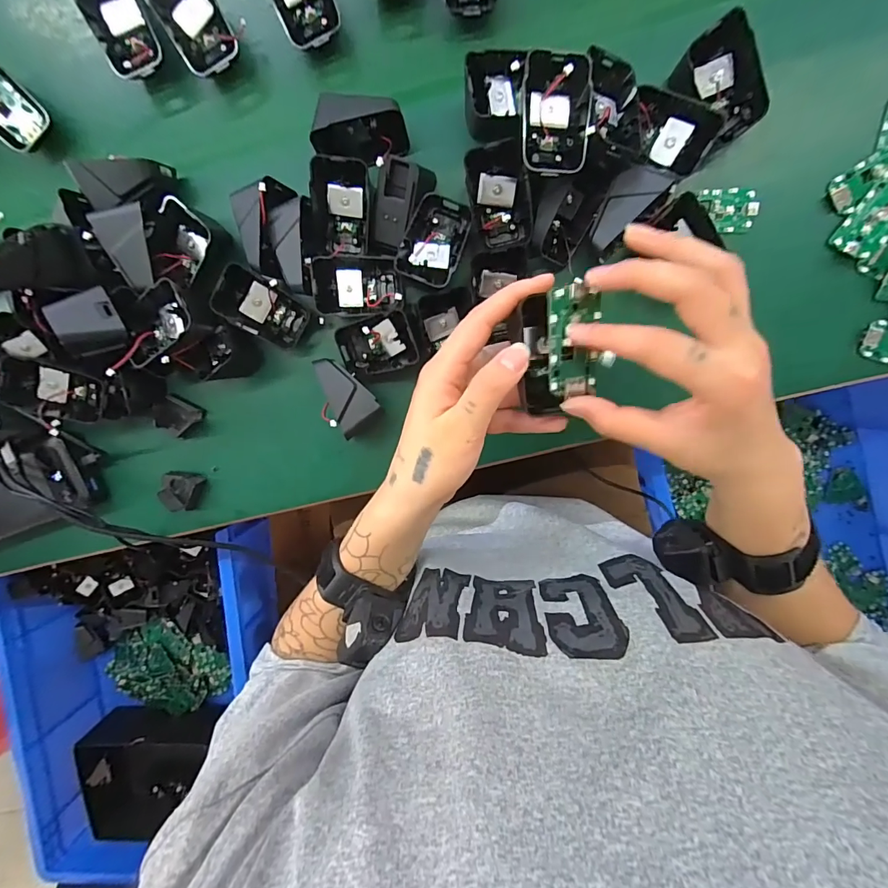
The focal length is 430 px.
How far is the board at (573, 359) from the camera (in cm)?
24.5
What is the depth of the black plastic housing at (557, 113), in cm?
28.5
